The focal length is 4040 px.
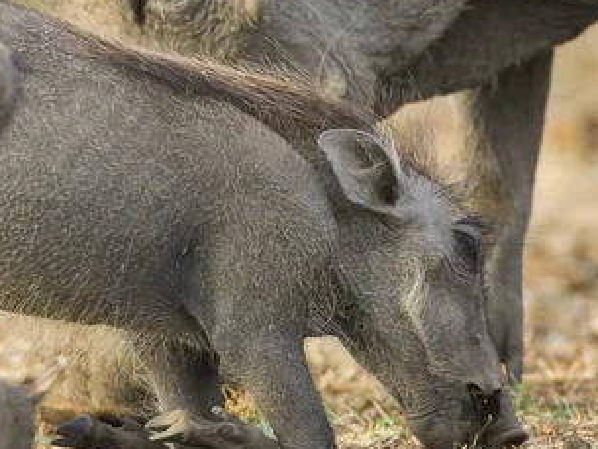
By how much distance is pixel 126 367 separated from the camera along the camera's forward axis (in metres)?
10.6

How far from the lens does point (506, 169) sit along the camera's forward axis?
44.3 ft

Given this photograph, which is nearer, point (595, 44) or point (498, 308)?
point (498, 308)

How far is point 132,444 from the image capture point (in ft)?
30.8

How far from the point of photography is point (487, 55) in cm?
1270

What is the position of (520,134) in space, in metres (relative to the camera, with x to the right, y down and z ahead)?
(0.75, -0.31, 13.69)

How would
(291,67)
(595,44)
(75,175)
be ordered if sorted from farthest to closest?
(595,44)
(291,67)
(75,175)

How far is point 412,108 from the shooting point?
42.7 ft

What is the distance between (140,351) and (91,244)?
0.72 metres

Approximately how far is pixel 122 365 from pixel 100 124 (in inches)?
44.3

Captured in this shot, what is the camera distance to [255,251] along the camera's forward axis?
31.9ft

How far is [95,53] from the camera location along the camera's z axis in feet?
32.0

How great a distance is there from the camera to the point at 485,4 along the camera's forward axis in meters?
12.6

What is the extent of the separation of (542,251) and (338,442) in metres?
7.29

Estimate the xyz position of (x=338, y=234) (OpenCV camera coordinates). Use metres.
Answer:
(0.10, 0.02, 10.11)

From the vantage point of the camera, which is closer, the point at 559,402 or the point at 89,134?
the point at 89,134

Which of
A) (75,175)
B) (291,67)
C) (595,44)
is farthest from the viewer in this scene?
(595,44)

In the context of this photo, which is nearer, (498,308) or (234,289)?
(234,289)

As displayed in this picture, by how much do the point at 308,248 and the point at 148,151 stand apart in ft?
1.62

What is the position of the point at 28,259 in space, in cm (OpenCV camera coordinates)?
(-64, 8, 949)

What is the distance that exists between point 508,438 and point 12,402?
3.15 metres

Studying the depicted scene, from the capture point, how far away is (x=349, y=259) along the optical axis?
10124 millimetres

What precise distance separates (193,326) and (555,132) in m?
13.7
